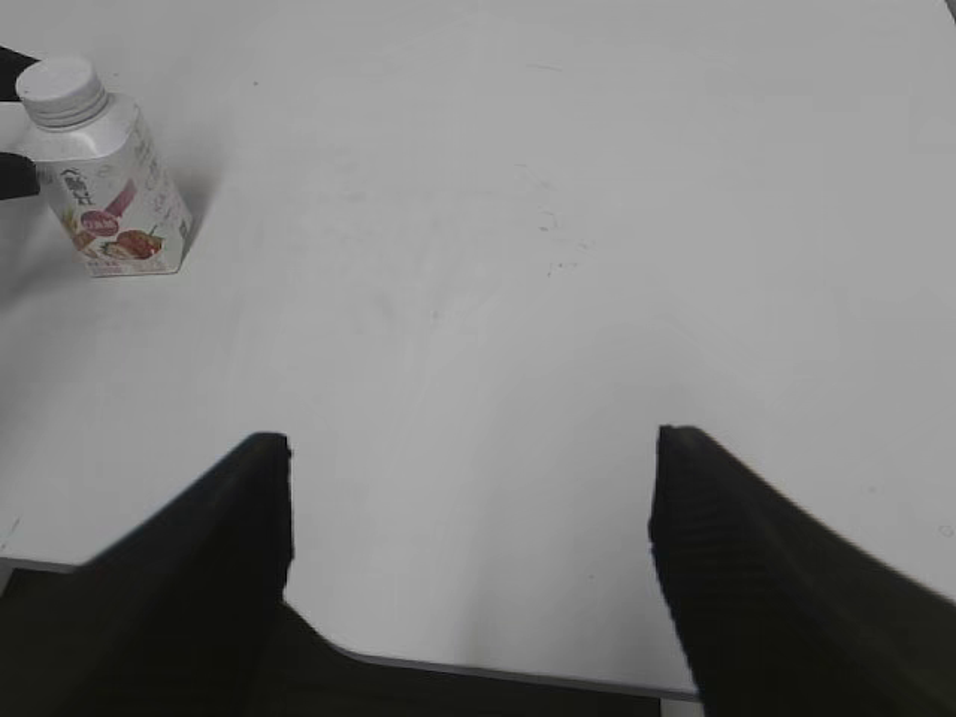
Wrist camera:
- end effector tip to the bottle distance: 34 centimetres
